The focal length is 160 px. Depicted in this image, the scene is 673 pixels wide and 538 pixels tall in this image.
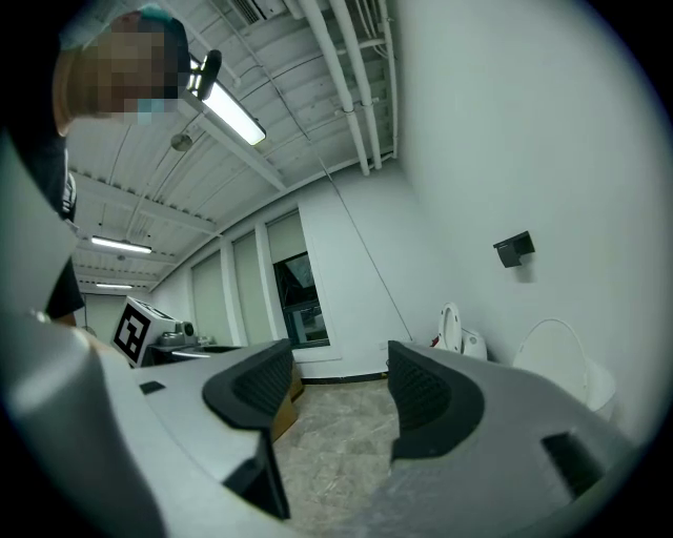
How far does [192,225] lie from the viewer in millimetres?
2116

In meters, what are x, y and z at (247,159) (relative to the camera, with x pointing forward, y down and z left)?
(1.444, -1.191, 1.021)

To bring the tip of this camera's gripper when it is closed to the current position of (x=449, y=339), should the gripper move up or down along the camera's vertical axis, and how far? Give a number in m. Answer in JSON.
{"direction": "down", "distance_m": 0.499}

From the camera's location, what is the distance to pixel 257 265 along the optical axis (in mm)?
2538

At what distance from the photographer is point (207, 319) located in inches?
110.90

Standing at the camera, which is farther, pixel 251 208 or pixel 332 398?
pixel 251 208

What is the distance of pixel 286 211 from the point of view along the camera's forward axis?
2467 millimetres

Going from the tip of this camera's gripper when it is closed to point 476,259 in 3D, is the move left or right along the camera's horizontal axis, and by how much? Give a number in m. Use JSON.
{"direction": "right", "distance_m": 1.025}

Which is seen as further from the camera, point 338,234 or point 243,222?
point 243,222

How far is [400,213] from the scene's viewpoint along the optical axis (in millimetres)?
1799

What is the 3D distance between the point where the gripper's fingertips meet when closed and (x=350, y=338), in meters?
1.88

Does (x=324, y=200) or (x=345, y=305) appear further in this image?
(x=324, y=200)

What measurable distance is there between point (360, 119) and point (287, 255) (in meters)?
2.09

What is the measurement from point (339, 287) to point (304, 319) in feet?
2.75

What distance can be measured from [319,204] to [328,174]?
431 mm

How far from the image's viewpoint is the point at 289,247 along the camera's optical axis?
2.43 m

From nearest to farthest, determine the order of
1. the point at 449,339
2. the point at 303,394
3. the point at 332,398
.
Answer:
the point at 449,339 < the point at 332,398 < the point at 303,394

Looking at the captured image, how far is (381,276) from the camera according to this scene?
70.11 inches

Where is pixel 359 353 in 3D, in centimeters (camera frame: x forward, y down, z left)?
(173.8, 105.1, -24.1)

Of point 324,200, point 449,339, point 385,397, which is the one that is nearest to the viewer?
point 449,339

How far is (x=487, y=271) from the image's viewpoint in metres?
0.86

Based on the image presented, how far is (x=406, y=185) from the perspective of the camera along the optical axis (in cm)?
181.3

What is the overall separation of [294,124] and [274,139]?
293 millimetres

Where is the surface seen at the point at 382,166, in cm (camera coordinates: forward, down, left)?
(194.8, -136.4, -59.9)

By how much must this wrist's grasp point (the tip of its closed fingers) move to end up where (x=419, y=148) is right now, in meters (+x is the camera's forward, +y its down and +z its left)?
(1.088, -1.143, -0.756)

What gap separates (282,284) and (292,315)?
0.53 metres

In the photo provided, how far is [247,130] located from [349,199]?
4.608 feet
